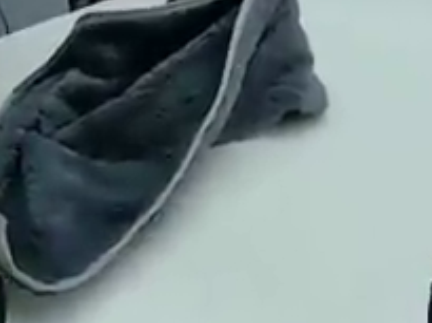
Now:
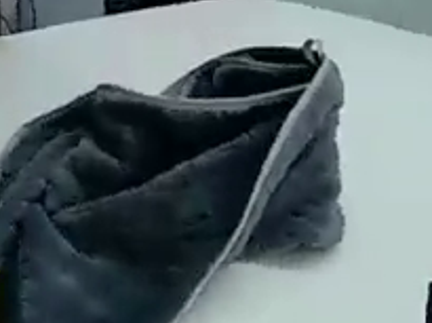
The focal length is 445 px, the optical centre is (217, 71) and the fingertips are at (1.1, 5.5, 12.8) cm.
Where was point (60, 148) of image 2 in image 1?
[48, 85]
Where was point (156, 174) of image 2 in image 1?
[139, 76]
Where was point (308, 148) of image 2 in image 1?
[273, 24]
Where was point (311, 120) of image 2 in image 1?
out of view
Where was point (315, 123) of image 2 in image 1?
[273, 0]
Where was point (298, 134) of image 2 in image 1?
[258, 10]
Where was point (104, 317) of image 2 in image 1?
[107, 198]
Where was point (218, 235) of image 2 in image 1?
[204, 112]
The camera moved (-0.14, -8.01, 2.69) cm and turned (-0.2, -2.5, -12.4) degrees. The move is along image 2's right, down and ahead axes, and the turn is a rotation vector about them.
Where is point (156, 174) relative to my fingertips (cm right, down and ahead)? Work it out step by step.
Match in image 1: (139, 76)
Lens distortion: small
Corrected for the turn = (139, 76) rotated by (0.2, 2.5, 12.4) degrees = (160, 60)
Disparity in y = 60 - 174 = -114 px
Pixels from centre = 60 - 71 = -11 px
Depth = (focal length * move down - pixels from centre * move ahead) / disparity = (445 * (-8.01) - (-11) * 2.69) / (-114) = (-3564.45 - (-29.59)) / (-114) = -3534.86 / (-114) = 31.0 cm
Right of the camera ~ -4.3 cm
Down from the camera ~ 7.4 cm
Offset = (right, down, depth) - fingertips = (-4.3, 7.4, 31.0) - (1.1, 5.5, 12.8) = (-5.4, 1.9, 18.2) cm
Would closing now pinch that exact spot? no
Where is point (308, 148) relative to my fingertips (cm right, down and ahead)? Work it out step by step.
Match in image 1: (273, 24)
Lens distortion: small
Corrected for the turn = (273, 24) rotated by (0.2, 2.5, 12.4) degrees = (302, 37)
Disparity in y = 37 - 148 = -111 px
Pixels from centre = 37 - 71 = -34 px
Depth = (focal length * move down - pixels from centre * move ahead) / disparity = (445 * (-8.01) - (-34) * 2.69) / (-111) = (-3564.45 - (-91.46)) / (-111) = -3472.99 / (-111) = 31.3 cm
Right of the camera ~ 6.6 cm
Down from the camera ~ 5.6 cm
Offset = (right, down, depth) - fingertips = (6.6, 5.6, 31.3) - (1.1, 5.5, 12.8) = (5.5, 0.1, 18.5) cm
Would closing now pinch that exact spot? no
